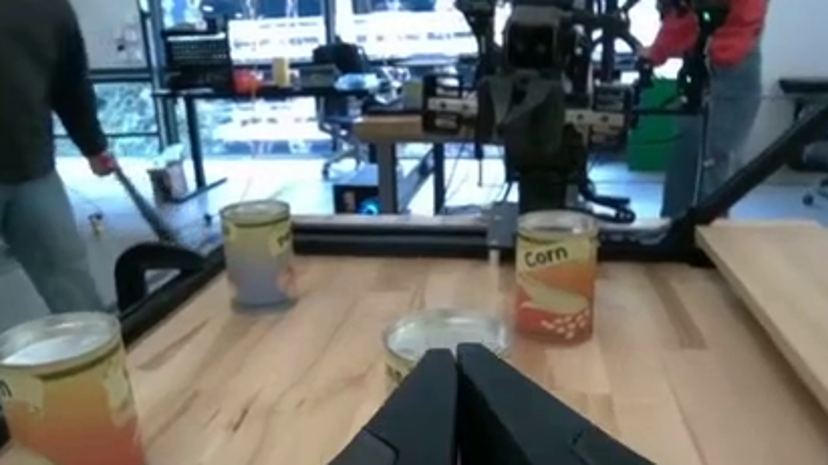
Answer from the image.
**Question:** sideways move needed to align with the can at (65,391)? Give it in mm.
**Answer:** 180 mm to the left, approximately.

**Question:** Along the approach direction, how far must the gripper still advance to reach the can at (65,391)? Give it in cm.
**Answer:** About 19.7 cm along the axis.

